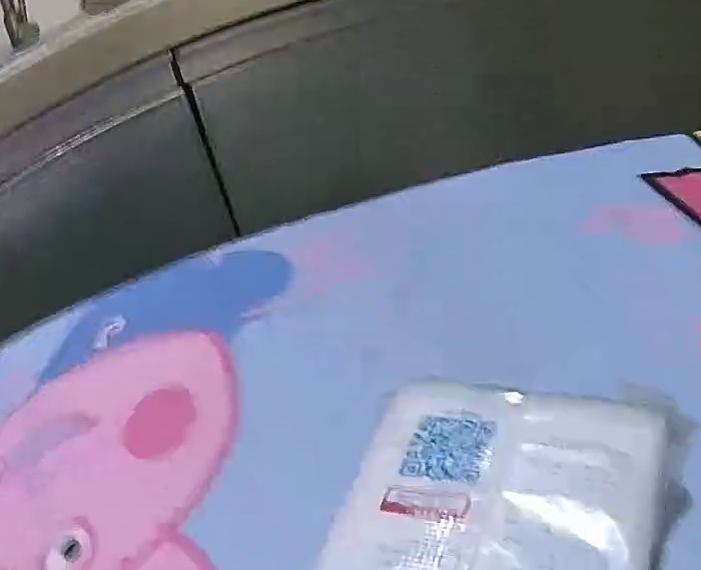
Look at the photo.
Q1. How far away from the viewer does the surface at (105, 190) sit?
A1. Estimated at 498 millimetres.

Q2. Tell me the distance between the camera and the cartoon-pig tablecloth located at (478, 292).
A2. Roughly 213 millimetres from the viewpoint.

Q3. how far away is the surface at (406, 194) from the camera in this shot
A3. Maybe 295 millimetres.

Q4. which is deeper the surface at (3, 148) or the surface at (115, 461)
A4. It's the surface at (3, 148).

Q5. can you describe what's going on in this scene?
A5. a white plastic-wrapped pack with a blue qr code sits on a light blue surface printed with a pink cartoon pig. behind the surface there's a dark grey panelled area with a thin black seam, and a beige ledge runs along the top left.

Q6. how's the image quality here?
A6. a bit blurry and soft, with some glare

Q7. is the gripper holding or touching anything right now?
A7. no gripper is visible in the shot, and nothing looks like it's being held.

